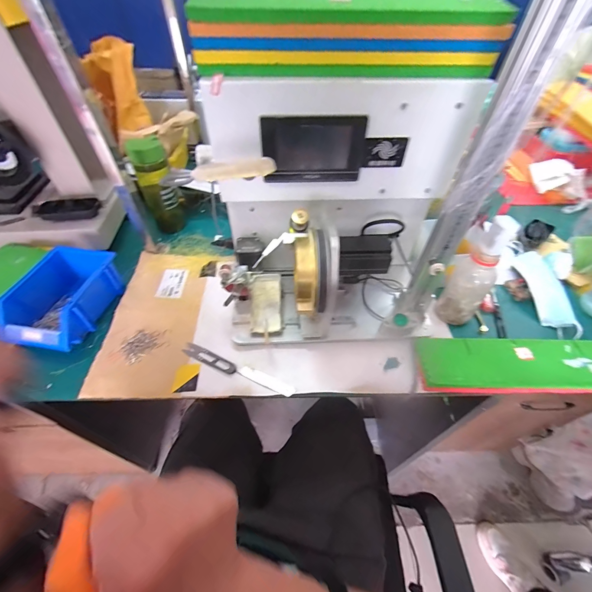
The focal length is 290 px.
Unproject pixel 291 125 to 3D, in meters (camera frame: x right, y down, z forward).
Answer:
(-0.005, -0.215, 0.369)

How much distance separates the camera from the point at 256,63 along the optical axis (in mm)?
340

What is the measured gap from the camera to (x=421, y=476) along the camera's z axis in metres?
1.009

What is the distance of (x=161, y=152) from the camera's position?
63.9 centimetres

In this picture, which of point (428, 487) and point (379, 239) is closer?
point (379, 239)

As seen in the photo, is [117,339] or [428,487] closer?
[117,339]

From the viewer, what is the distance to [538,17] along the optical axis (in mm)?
241

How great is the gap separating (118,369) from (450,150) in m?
0.600

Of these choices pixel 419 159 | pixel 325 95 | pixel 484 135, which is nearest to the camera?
pixel 484 135

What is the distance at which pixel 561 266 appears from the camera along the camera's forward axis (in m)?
0.600

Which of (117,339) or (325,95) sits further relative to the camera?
(117,339)

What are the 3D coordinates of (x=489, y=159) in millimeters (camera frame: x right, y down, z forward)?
(214, -151, 323)

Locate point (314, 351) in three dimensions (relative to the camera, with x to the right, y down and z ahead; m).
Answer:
(0.032, 0.094, 0.493)

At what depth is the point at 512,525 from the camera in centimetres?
91.9

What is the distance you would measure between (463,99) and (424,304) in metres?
0.304

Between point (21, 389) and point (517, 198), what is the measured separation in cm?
121.1

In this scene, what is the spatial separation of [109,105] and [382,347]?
1030 mm

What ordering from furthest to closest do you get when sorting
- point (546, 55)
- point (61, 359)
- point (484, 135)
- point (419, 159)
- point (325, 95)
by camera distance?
1. point (61, 359)
2. point (419, 159)
3. point (325, 95)
4. point (484, 135)
5. point (546, 55)

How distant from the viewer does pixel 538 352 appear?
476mm

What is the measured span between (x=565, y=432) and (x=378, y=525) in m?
0.687

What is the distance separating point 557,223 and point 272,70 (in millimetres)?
845

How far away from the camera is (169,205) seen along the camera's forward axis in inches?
27.49

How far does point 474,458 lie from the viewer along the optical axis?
1023 millimetres
